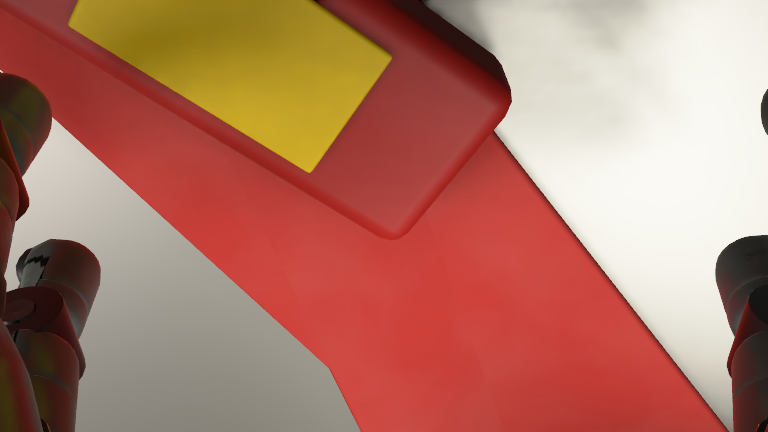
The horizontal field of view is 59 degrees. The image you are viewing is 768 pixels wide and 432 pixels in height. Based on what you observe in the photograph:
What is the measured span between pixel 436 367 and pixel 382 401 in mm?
23

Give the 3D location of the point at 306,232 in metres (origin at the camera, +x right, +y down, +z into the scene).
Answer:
(-0.022, 0.005, 0.195)

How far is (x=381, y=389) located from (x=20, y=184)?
0.466 feet

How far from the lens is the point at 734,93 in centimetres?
17.6

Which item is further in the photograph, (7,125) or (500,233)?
(500,233)

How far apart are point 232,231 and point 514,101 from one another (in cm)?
8.7

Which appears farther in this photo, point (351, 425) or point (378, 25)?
point (351, 425)

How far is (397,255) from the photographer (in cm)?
19.8

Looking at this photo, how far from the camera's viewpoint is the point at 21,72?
0.17 m

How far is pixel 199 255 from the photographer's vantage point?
8.17 inches

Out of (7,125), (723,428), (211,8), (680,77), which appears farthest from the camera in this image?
(723,428)

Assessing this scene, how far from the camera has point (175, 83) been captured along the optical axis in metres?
0.15

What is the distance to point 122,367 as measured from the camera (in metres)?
0.23

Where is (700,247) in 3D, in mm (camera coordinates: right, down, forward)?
(94, 9, 200)

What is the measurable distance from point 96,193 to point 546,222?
0.13m

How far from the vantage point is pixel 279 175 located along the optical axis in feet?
0.53

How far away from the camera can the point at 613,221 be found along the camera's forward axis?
0.20 m

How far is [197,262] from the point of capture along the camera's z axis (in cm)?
20.9

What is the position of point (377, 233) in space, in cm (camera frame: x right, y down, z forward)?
(-0.2, 0.4, 16.8)

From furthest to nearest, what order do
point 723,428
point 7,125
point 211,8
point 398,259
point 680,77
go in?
point 723,428 > point 398,259 > point 680,77 > point 211,8 > point 7,125

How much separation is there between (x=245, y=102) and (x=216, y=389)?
125 millimetres

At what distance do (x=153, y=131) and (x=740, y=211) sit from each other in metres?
0.17

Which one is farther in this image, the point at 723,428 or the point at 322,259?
the point at 723,428
